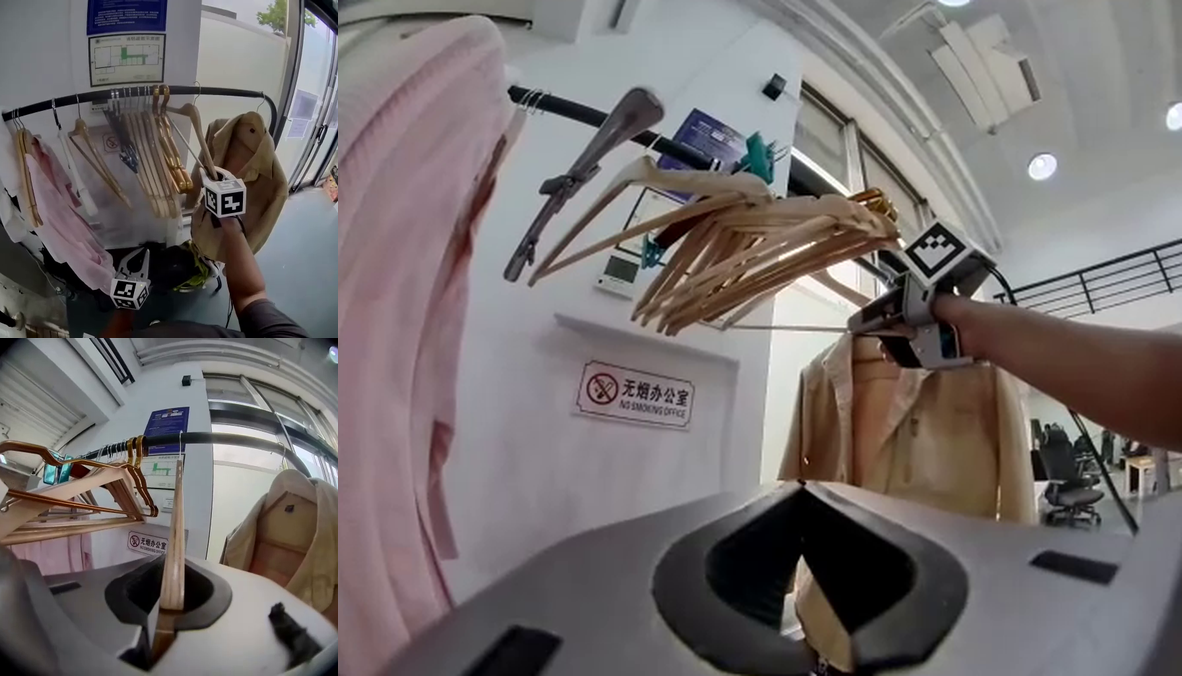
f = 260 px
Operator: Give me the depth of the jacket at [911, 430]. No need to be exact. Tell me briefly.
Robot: 395mm from the camera.
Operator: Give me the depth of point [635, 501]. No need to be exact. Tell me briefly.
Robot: 489mm from the camera.
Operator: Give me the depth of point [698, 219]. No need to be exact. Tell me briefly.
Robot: 373mm from the camera.
